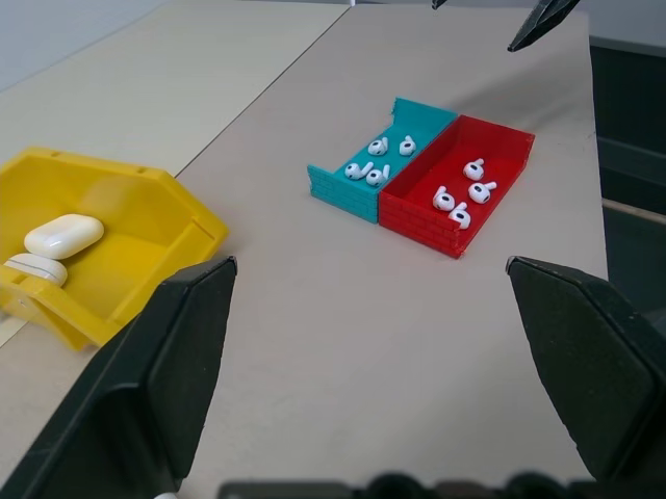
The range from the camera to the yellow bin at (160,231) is 30.1 centimetres.
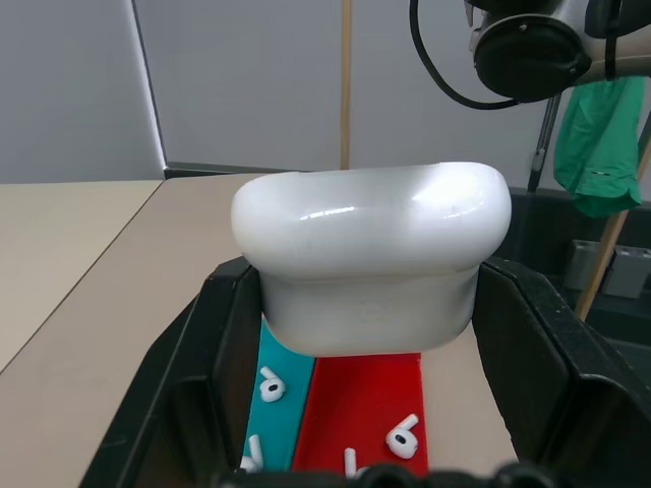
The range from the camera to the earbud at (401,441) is 21.8 centimetres.
